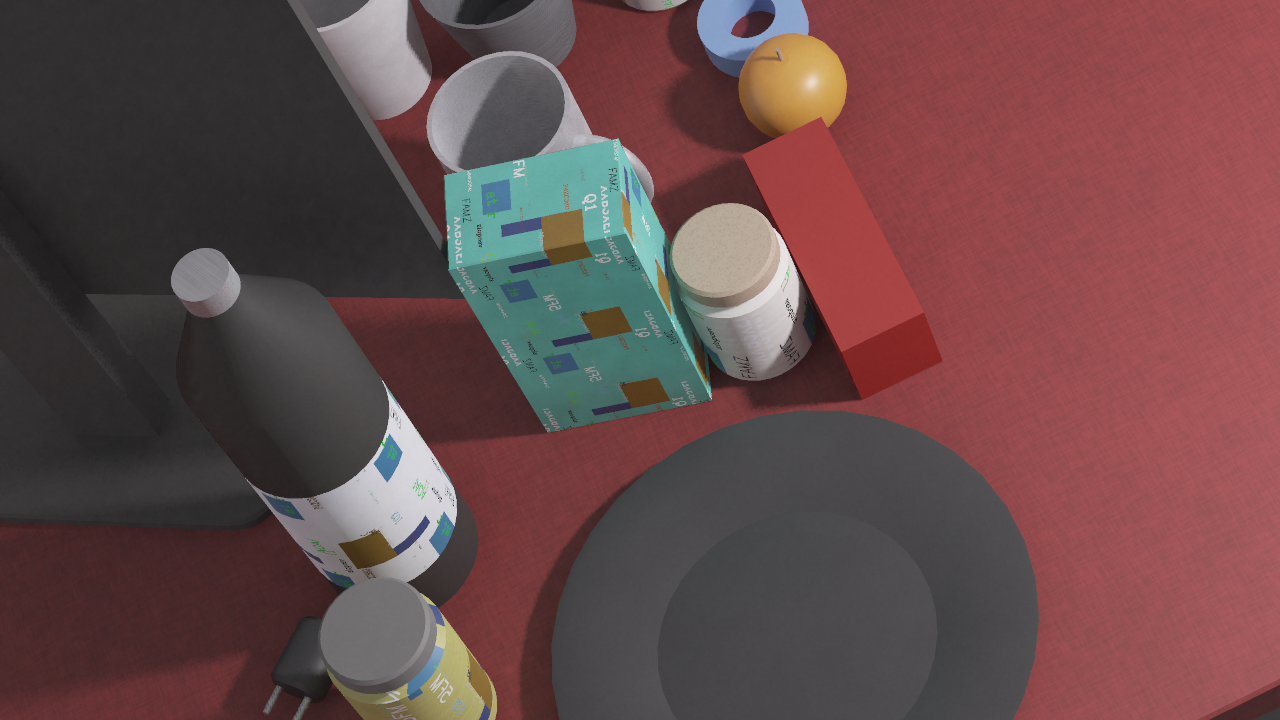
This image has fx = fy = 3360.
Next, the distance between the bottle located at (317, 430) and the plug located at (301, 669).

approx. 0.20 metres

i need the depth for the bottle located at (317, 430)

approx. 1.69 metres

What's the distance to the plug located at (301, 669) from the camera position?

approx. 1.84 metres

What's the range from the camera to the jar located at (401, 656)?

approx. 1.72 metres

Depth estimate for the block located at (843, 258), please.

approx. 1.84 metres

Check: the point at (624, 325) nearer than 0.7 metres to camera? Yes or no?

no

